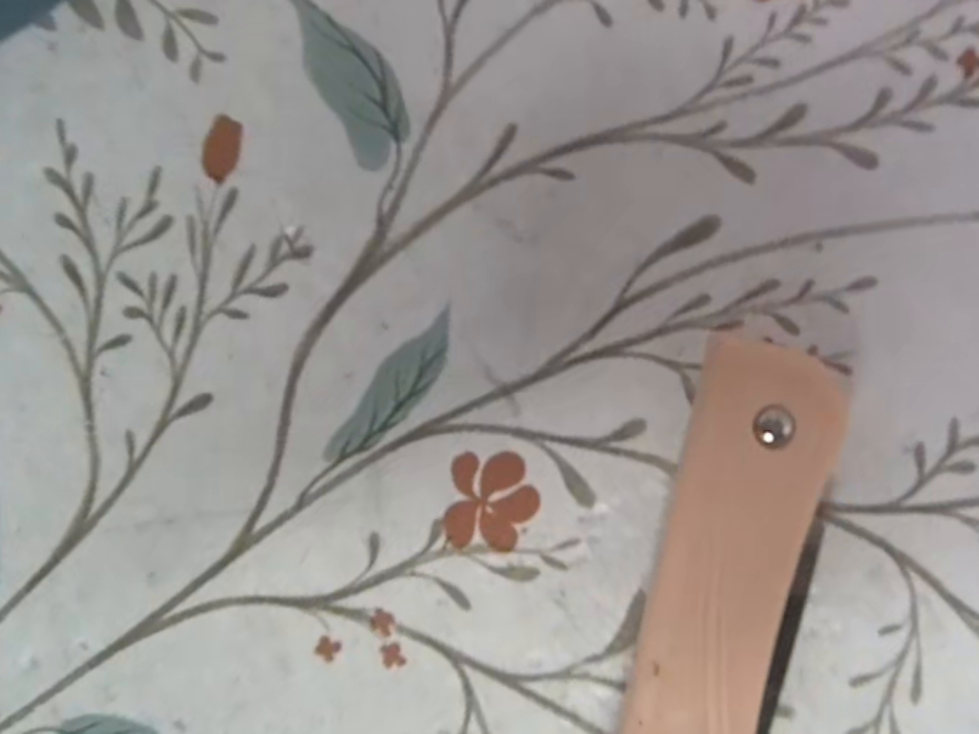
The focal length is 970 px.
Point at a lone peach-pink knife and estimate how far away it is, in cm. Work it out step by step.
Location: (724, 661)
Edge pixels: (626, 683), (764, 712)
Apparent span = sqrt((764 - 626)^2 + (712 - 683)^2) = 141 px
Physical span ≈ 2.0 cm
Depth = focal length * physical span / apparent span = 970 * 2.0 / 141 = 13.8 cm
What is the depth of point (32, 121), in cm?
16.2
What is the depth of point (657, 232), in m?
0.151
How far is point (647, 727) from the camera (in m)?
0.140
